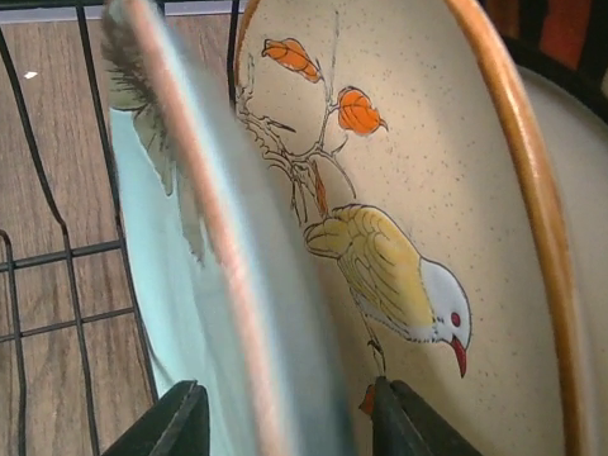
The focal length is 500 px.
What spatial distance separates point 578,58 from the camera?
0.319 feet

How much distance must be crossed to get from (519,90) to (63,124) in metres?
0.298

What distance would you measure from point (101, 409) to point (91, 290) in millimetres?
61

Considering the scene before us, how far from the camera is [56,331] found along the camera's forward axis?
0.782ft

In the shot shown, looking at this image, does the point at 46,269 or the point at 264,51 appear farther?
the point at 46,269

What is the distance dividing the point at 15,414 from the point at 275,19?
0.664 ft

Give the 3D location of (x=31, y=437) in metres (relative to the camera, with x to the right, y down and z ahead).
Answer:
(-0.122, 0.093, 0.212)

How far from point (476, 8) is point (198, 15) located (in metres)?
0.352

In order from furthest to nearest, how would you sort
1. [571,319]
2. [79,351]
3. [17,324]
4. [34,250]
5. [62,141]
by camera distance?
[62,141]
[34,250]
[79,351]
[17,324]
[571,319]

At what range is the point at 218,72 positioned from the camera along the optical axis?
35.2 cm

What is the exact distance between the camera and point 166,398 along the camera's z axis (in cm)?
8.3

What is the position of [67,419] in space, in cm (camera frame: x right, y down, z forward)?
(-10.8, 8.8, 21.9)

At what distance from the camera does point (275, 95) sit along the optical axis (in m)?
0.180

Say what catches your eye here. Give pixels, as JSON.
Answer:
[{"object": "teal plate", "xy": [156, 226]}, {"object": "beige bird plate", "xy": [437, 181]}]

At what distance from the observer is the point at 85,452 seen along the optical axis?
0.703 ft

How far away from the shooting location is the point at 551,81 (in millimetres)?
105

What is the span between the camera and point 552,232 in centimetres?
6.6

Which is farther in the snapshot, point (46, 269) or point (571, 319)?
point (46, 269)
